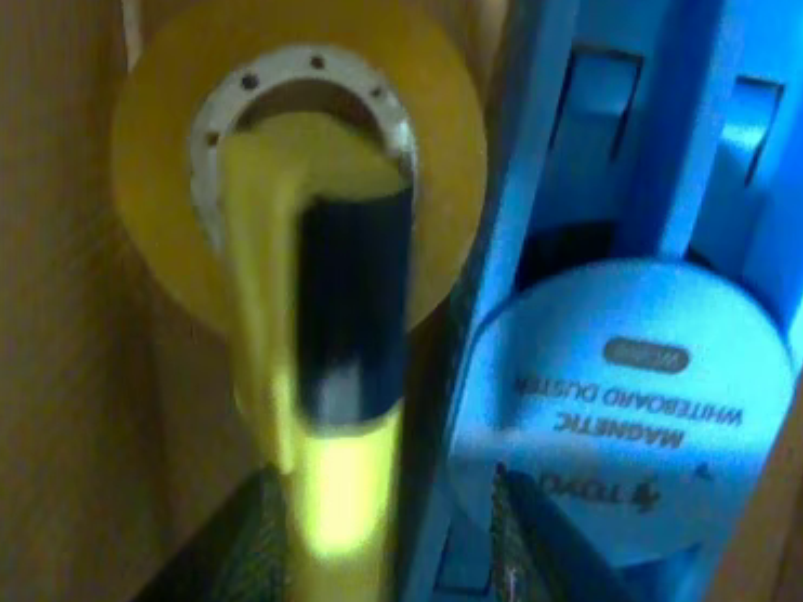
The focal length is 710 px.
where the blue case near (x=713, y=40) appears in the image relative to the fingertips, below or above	Above.
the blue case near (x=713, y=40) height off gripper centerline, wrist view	Up: 2.3 inches.
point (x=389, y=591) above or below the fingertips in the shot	Below.
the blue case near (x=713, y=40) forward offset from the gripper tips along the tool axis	0.9 inches.
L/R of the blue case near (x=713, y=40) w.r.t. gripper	Right.
